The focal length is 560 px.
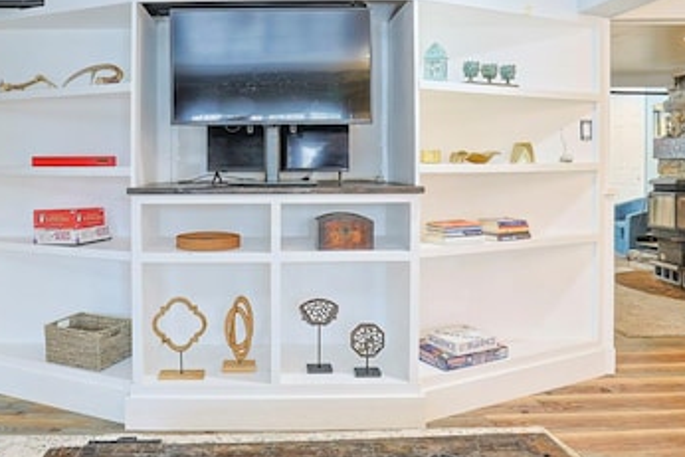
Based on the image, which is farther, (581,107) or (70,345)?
(581,107)

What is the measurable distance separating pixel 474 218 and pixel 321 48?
1.41 m

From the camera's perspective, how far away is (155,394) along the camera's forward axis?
2.66 m

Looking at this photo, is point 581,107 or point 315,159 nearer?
point 315,159

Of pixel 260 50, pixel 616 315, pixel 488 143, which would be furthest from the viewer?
pixel 616 315

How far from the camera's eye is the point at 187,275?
9.92 ft

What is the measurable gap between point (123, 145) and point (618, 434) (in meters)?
2.87

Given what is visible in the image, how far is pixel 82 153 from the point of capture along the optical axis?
9.98 ft

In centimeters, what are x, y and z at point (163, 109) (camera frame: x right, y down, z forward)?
(-100, -66, 292)

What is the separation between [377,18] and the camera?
3067mm

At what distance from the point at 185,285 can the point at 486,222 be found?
66.4 inches

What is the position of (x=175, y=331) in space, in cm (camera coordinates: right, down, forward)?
(-94, 56, 308)

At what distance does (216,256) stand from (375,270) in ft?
3.15

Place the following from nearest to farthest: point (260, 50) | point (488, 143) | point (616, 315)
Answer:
point (260, 50) → point (488, 143) → point (616, 315)

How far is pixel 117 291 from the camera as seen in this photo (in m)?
3.16

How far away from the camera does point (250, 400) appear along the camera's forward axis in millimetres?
2707

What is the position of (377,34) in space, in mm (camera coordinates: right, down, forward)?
(185, -1099, 3079)

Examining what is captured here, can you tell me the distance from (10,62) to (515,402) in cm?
337

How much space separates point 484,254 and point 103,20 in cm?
254

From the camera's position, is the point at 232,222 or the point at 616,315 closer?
the point at 232,222

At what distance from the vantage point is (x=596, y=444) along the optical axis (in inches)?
110

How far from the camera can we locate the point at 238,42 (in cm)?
263

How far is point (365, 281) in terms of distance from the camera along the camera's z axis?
3.19 metres
